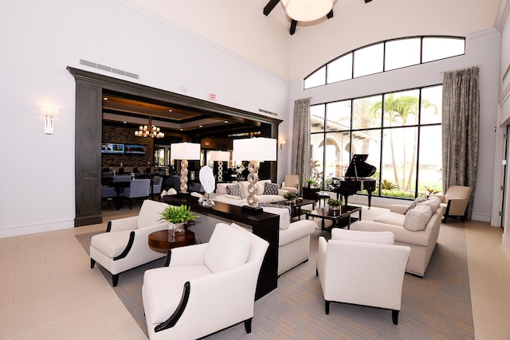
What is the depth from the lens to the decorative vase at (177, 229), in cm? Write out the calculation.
Edges: (167, 230), (185, 230)
Physical size parallel to the image plane ≈ 21.3 cm
Apparent size = 185 - 167 = 18 px
Focal length ≈ 240 px
Depth = focal length · physical size / apparent size = 240 · 21.3 / 18 = 284.0 cm
